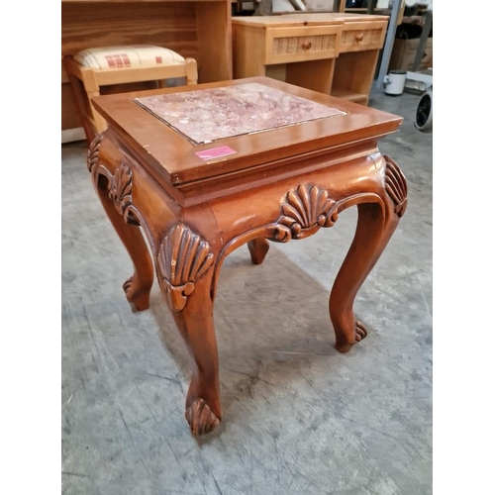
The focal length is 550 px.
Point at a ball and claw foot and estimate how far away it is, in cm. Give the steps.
Location: (201, 418)
Opposite edges: (194, 401), (207, 433)
Size in the image = sqrt((207 - 194)**2 + (433 - 401)**2) = 35 px
True size ~ 5.6 cm
Distance = focal length * true size / size in the image = 550 * 5.6 / 35 = 88.0 cm
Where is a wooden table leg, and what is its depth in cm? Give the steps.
Location: (192, 318)
Opposite edges: (178, 223), (210, 431)
Size in the image = sqrt((210 - 178)**2 + (431 - 223)**2) = 210 px
True size ~ 28.7 cm
Distance = focal length * true size / size in the image = 550 * 28.7 / 210 = 75.2 cm
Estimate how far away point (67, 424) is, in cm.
93.8
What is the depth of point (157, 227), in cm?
75.9
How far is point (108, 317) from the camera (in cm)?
115.0
